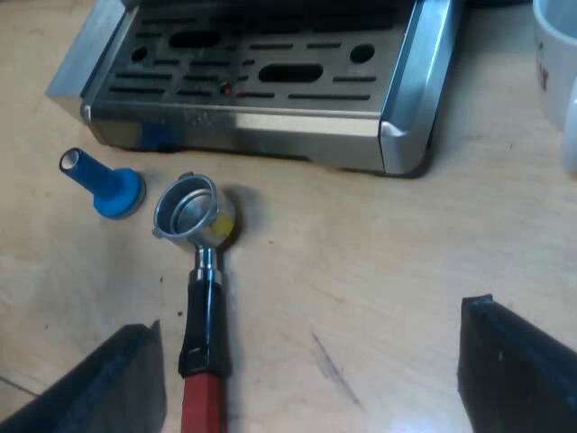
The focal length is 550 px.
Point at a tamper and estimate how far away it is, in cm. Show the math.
Pixel: (104, 185)
Edge pixels: (60, 170), (142, 202)
Span in pixels = √((142 − 60)² + (202 − 170)²) = 88 px
Physical span ≈ 7.4 cm
Depth = focal length × physical span ÷ span in pixels = 550 × 7.4 ÷ 88 = 46.2 cm
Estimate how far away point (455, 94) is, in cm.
43.3
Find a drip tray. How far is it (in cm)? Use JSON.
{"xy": [261, 86], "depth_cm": 43.7}
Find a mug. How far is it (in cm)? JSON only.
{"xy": [559, 63], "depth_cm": 32.8}
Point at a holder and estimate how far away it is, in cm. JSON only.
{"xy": [203, 307], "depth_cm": 41.1}
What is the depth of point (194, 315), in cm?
40.9
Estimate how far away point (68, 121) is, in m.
0.607
